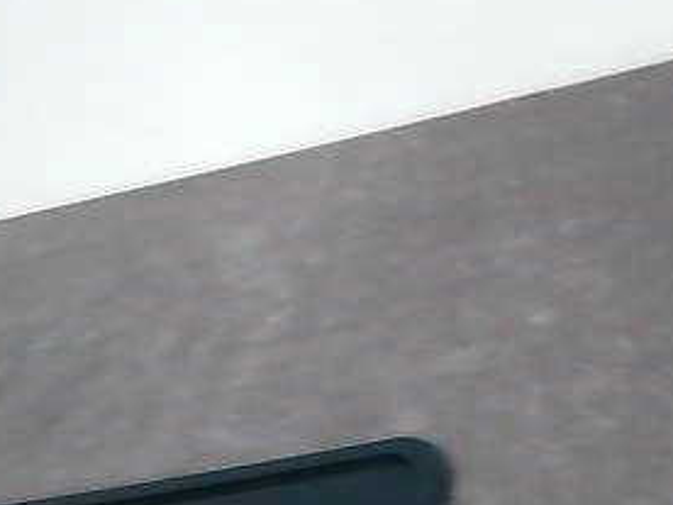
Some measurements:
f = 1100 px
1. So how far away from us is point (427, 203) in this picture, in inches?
About 25.8 inches from the camera.
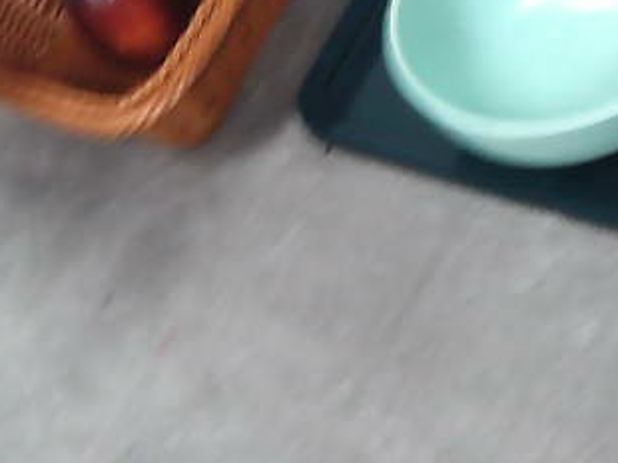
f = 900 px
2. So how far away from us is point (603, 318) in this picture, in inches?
About 12.6 inches from the camera.
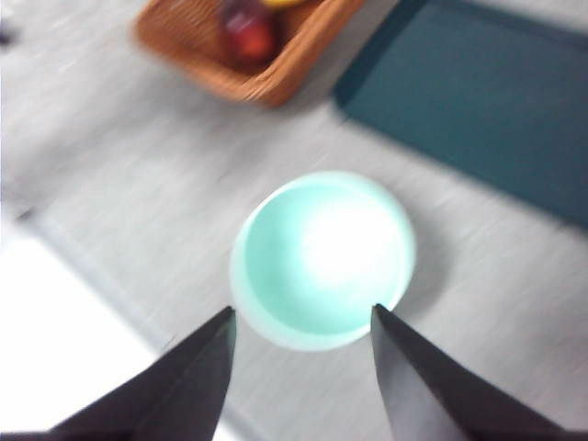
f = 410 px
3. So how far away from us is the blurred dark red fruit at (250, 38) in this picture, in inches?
About 14.9 inches from the camera.
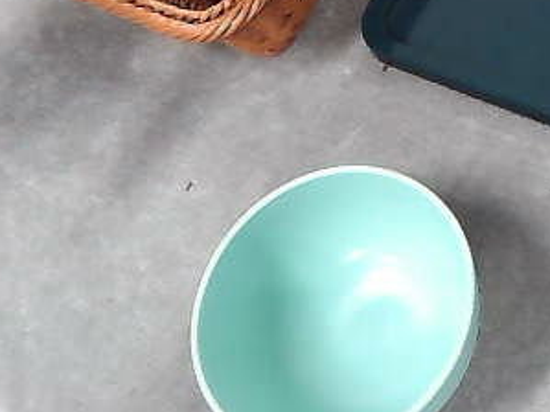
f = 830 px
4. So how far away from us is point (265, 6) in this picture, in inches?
About 16.2 inches from the camera.
